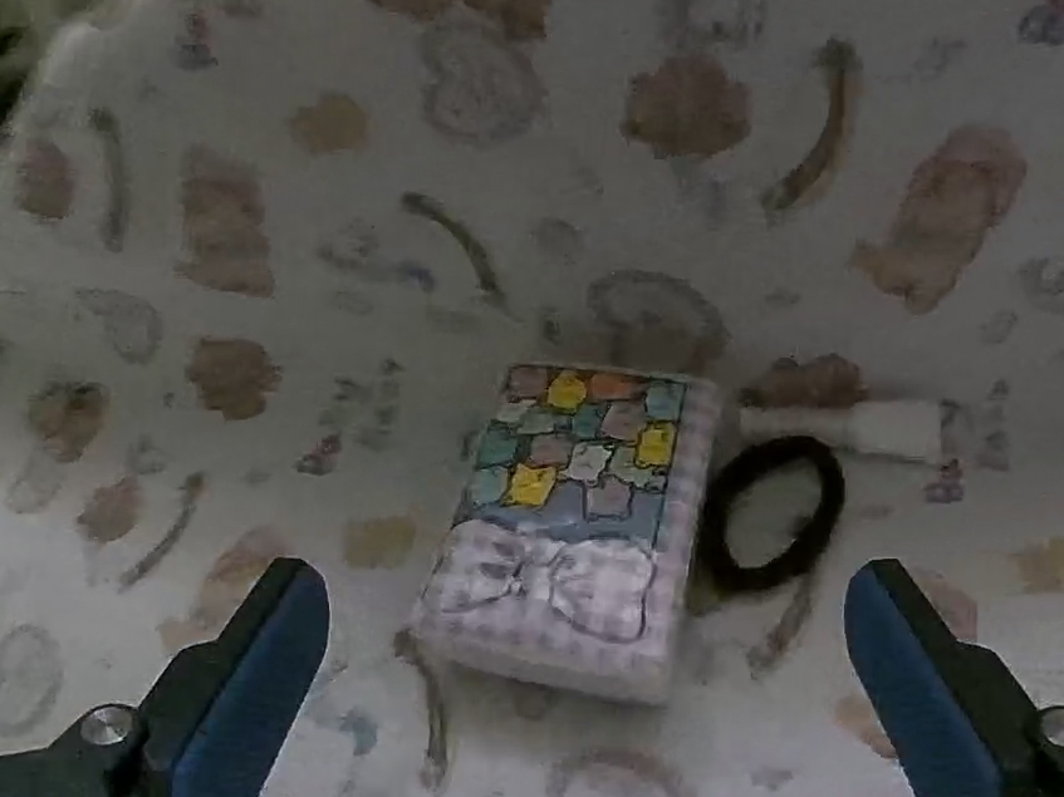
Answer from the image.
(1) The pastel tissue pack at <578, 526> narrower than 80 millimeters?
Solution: yes
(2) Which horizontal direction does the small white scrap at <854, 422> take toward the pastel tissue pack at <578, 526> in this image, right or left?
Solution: left
